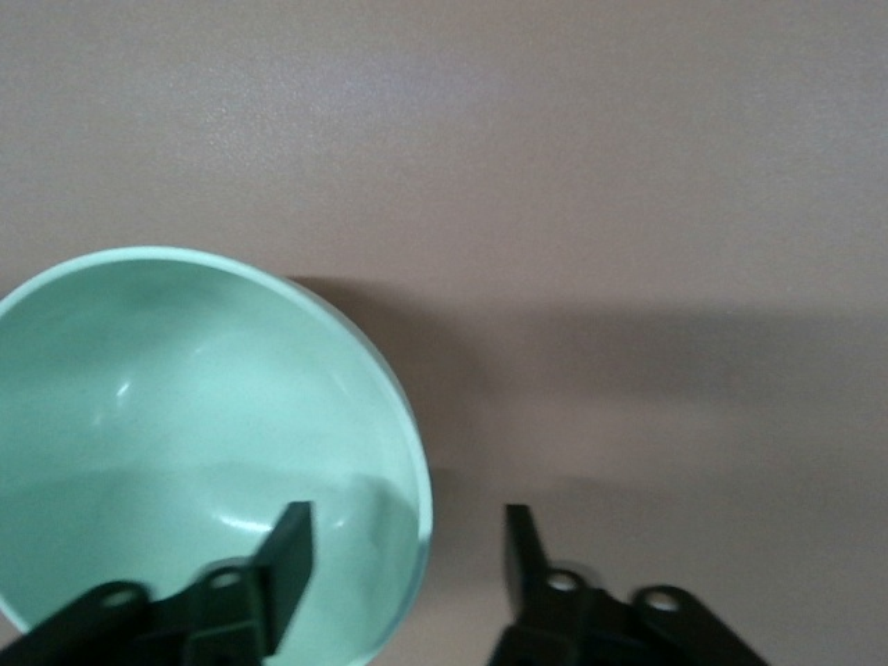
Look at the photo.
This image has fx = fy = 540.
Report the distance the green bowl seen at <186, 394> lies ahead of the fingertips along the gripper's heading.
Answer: About 3.0 centimetres along the axis.
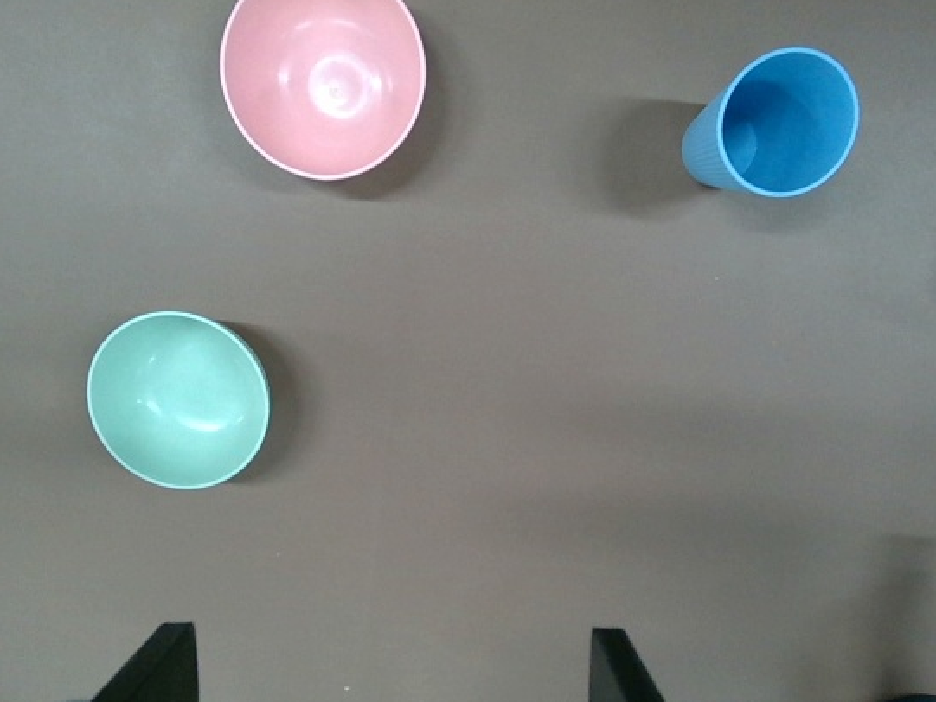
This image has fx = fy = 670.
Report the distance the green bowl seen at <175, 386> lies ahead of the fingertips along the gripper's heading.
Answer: About 38.4 centimetres along the axis.
